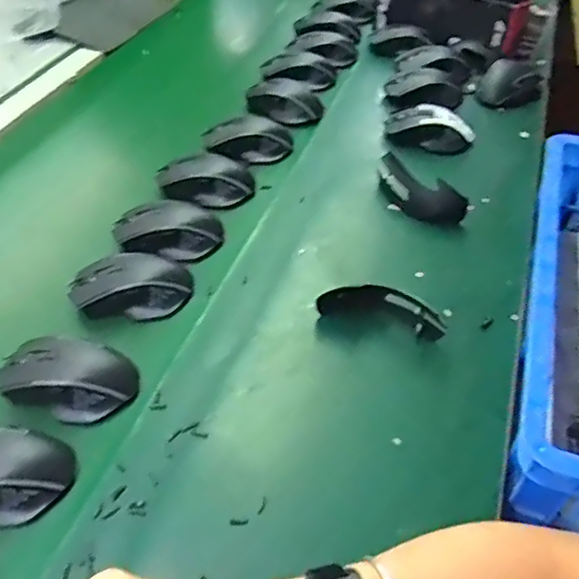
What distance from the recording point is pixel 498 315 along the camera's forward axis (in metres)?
0.620

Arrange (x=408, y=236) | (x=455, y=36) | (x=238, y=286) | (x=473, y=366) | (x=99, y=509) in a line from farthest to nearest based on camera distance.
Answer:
1. (x=455, y=36)
2. (x=408, y=236)
3. (x=238, y=286)
4. (x=473, y=366)
5. (x=99, y=509)

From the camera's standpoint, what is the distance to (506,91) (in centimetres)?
89.5

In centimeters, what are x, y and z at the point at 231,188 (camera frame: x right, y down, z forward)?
(-6.9, -12.0, 72.9)

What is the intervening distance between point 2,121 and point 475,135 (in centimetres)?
65.0

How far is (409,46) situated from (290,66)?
0.627 feet

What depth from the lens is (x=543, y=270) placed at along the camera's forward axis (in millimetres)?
570

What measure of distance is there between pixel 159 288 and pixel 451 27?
2.410ft

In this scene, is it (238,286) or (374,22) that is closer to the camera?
(238,286)

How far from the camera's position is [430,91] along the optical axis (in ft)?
2.906

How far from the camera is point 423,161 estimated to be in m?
0.797

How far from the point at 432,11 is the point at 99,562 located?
3.153 feet

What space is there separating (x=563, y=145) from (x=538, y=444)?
42.9 centimetres

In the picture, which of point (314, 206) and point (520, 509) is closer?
point (520, 509)

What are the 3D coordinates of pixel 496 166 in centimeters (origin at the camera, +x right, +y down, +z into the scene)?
(25.9, -15.5, 76.2)

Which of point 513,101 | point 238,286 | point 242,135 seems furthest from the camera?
point 513,101

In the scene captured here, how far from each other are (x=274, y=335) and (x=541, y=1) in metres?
0.966

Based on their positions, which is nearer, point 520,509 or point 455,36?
point 520,509

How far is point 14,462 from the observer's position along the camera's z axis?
18.91 inches

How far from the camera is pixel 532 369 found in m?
0.484

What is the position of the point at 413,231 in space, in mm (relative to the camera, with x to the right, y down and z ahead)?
(145, -68, 711)

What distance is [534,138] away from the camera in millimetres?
782

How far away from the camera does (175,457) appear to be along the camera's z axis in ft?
1.660
